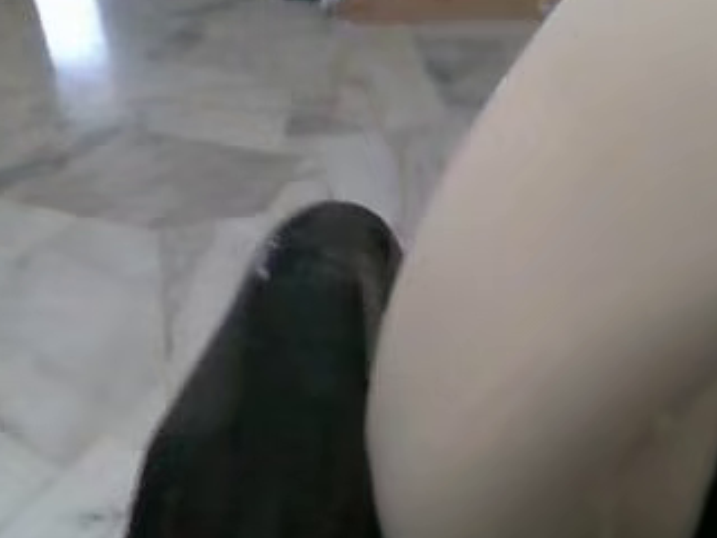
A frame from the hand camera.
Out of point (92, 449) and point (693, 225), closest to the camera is point (693, 225).
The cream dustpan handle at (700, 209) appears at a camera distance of 0.060 metres.
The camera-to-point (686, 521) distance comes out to 0.066 metres.
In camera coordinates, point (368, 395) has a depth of 0.065 metres.
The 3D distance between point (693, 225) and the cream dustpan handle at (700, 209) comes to 0.001 metres.
